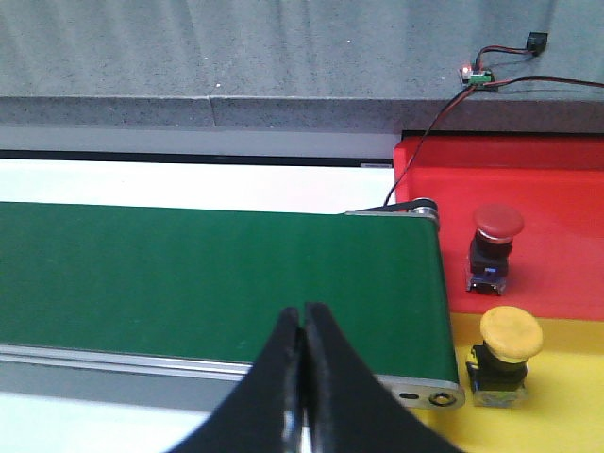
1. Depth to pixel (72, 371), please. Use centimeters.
36.0 centimeters.
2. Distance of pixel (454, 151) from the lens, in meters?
0.542 meters.
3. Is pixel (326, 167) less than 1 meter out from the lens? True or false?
True.
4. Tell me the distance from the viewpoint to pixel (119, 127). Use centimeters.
58.8 centimeters.
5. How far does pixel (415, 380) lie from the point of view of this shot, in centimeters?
28.4 centimeters.
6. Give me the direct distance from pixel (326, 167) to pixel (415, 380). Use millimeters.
337 millimeters.
